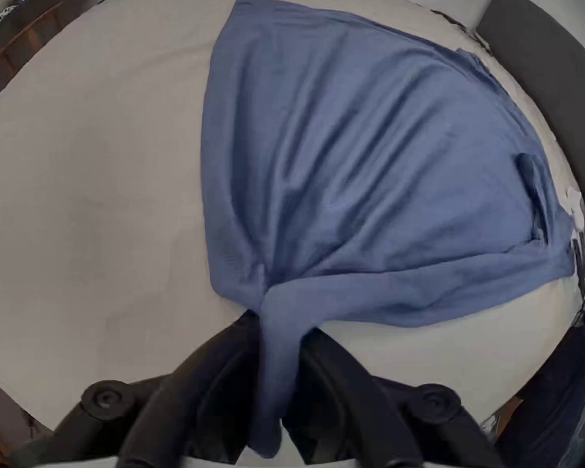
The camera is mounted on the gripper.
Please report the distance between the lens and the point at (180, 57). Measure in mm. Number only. 193
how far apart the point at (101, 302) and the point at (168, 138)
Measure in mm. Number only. 142
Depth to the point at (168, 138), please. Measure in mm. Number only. 157
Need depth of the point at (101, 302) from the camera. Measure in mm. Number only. 116
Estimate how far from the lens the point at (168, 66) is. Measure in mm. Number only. 186
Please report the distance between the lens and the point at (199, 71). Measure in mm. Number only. 187
